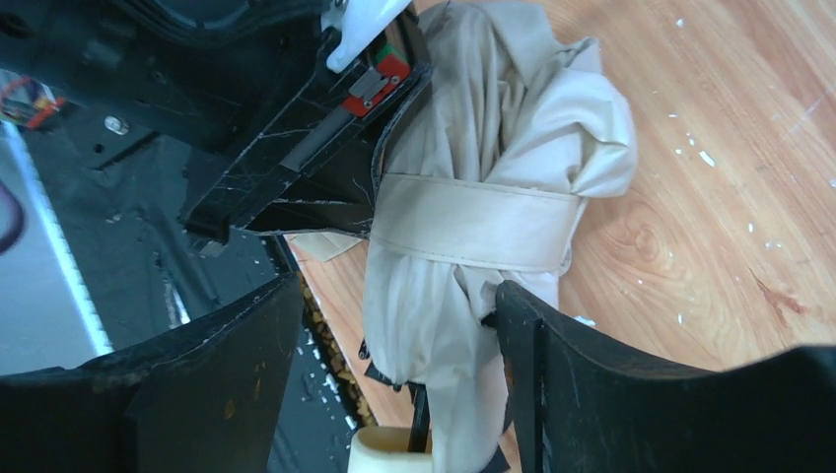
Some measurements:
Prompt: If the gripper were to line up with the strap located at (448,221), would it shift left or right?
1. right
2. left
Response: 1

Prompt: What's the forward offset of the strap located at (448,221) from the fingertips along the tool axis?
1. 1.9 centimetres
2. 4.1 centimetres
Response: 1

